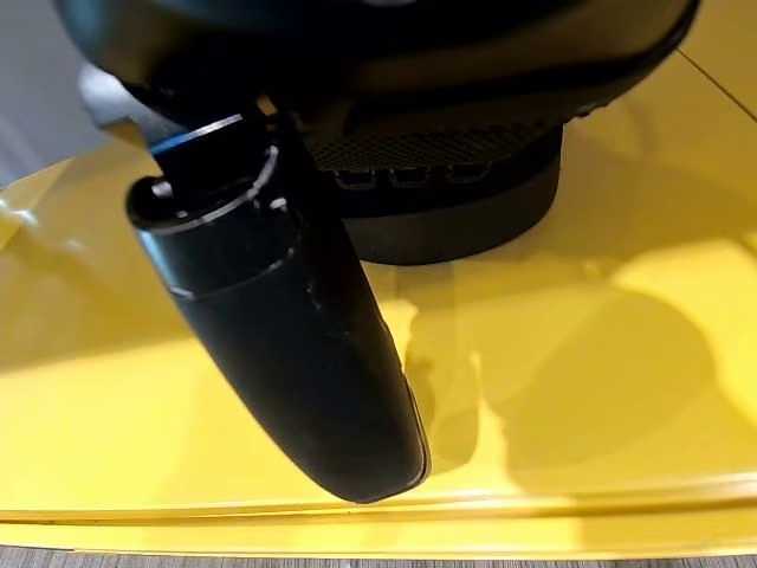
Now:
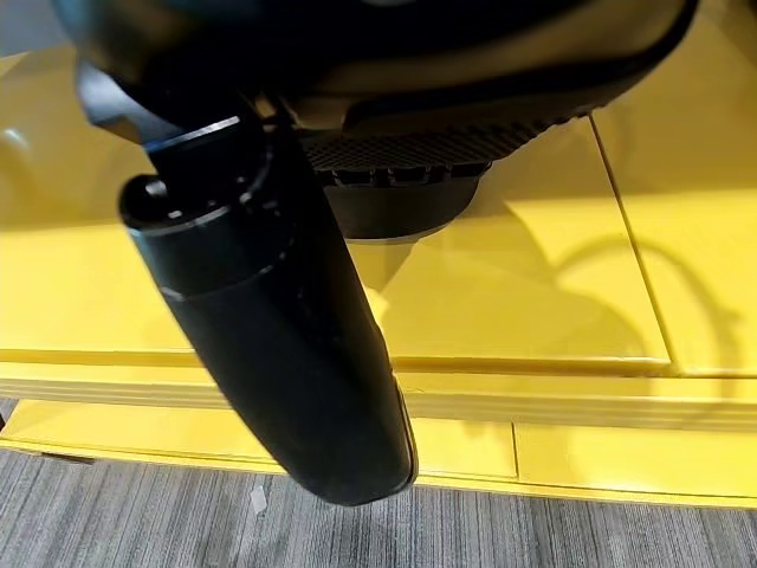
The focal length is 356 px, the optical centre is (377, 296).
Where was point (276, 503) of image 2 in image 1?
out of view
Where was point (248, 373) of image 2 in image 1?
on the gripper
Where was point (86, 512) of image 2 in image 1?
out of view
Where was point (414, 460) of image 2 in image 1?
on the gripper
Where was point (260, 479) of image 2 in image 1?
[345, 561]
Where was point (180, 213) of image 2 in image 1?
on the gripper
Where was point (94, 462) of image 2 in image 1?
[168, 559]
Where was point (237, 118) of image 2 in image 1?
on the gripper
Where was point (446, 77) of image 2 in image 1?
on the gripper
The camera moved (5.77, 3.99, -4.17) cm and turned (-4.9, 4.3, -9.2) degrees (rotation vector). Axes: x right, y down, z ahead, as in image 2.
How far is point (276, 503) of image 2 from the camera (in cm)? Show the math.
Same point in image 1: out of view, so can't triangulate
Estimated depth ≈ 69.4 cm
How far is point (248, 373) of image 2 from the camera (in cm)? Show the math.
Same point in image 1: it moves with the camera, so can't triangulate
Estimated depth ≈ 6.0 cm
